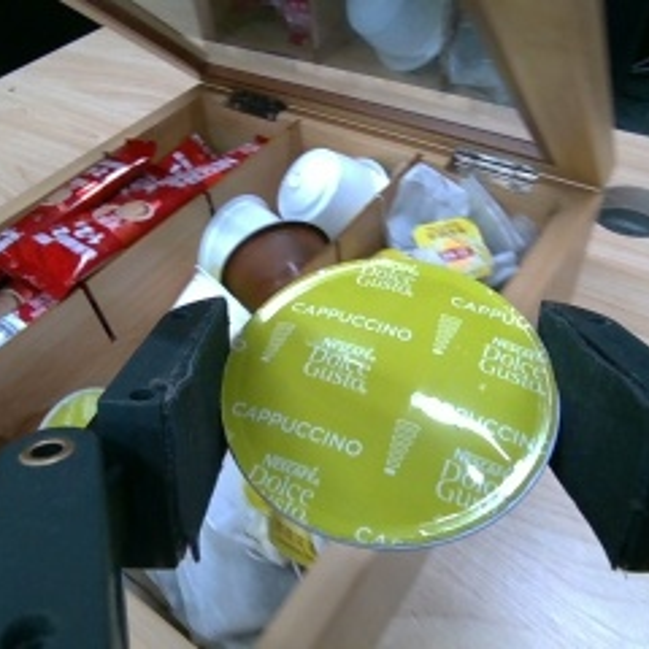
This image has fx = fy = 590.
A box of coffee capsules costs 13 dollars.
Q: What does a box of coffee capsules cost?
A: A box of coffee capsules costs 13 dollars.
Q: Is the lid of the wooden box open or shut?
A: Open
Q: Quick check: width of the cappuccino capsule located at (390,398)?
A: 4.8 cm
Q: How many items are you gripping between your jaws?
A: Just one
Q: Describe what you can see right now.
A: A gripper with black jaws is holding a green-topped Nescafé Dolce Gusto cappuccino capsule above an open wooden box whose compartments hold red packets, other capsules and tea bags.
